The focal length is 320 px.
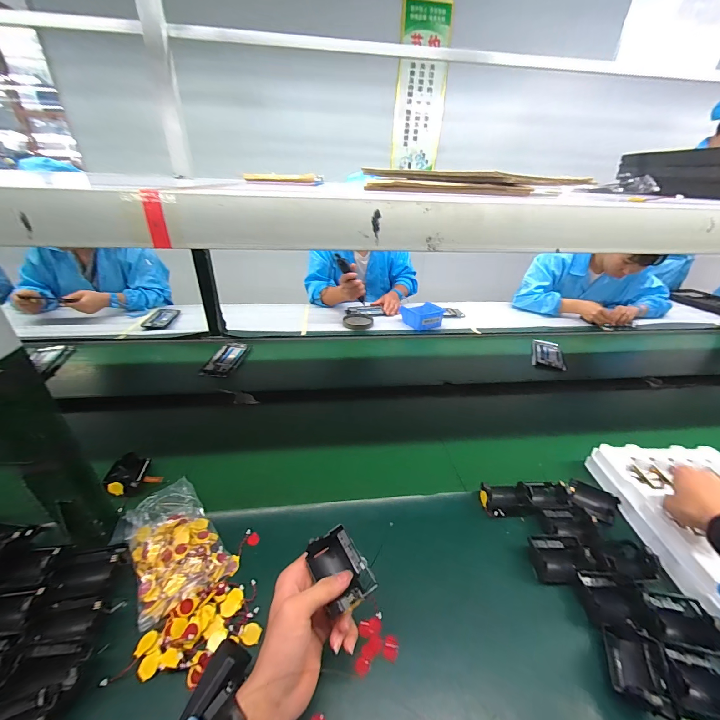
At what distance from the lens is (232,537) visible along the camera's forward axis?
0.466m

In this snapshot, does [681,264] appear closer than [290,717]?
No

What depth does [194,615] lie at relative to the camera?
1.262 feet

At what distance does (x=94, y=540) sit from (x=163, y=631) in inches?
7.32

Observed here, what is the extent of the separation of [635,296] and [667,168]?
29.31 inches

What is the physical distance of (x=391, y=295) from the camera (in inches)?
51.33

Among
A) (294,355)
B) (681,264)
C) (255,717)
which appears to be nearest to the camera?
(255,717)

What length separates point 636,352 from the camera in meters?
1.319

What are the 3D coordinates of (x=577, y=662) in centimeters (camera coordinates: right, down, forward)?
(25.7, 35.6, 37.6)

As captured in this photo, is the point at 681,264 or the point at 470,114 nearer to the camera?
the point at 681,264

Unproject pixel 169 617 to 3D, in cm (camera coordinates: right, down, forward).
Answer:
(-23.0, 31.0, 38.4)

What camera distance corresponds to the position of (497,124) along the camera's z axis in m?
2.243

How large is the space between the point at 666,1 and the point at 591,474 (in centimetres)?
117.7

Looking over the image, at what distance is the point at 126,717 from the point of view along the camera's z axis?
324 millimetres

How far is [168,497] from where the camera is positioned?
18.91 inches

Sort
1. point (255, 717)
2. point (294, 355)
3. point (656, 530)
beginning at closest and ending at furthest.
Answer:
1. point (255, 717)
2. point (656, 530)
3. point (294, 355)

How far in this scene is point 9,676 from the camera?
324mm

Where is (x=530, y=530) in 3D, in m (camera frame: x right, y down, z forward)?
(0.264, 0.265, 0.495)

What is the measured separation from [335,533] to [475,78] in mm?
2673

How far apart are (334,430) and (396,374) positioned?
318 millimetres

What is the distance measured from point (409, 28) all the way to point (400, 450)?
7.231 ft

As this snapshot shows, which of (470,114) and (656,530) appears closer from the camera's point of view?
(656,530)

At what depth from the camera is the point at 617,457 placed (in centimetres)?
58.1
